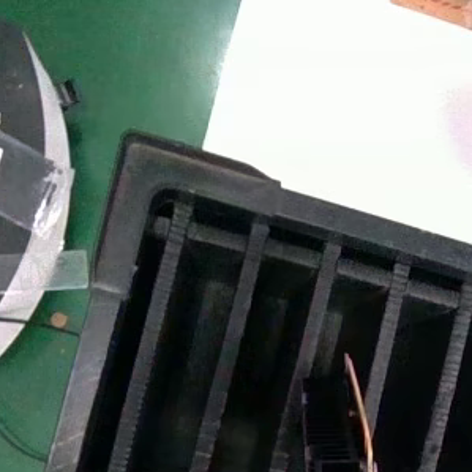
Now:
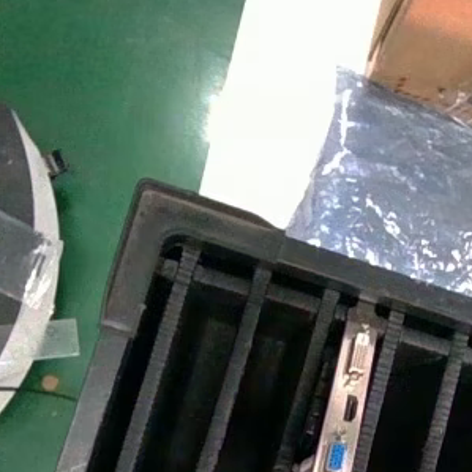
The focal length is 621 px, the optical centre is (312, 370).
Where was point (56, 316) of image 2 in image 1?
[66, 247]
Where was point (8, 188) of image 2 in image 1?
[19, 113]
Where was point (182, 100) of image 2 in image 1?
[199, 32]
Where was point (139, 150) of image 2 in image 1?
[154, 84]
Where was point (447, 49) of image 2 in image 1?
out of view
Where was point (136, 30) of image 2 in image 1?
out of view
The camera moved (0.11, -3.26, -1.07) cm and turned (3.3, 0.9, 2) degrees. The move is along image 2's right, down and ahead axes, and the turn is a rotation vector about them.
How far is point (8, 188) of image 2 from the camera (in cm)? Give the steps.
Same point in image 1: (19, 113)
Lens distortion: small
Corrected for the turn = (19, 113) rotated by (-3.3, -0.9, -2) degrees = (5, 162)
Shift in y = 162 - 188 = -26 px
Pixels from centre = 162 - 370 = -208 px
Depth = (focal length × move down - pixels from centre × move ahead) / shift = (621 × (-3.26) - (-208) × (-1.07)) / (-26) = (-2024.46 - 222.56) / (-26) = -2247.02 / (-26) = 86.4 cm
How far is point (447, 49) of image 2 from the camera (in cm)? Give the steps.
Same point in image 1: out of view, so can't triangulate
Depth ≈ 40.7 cm
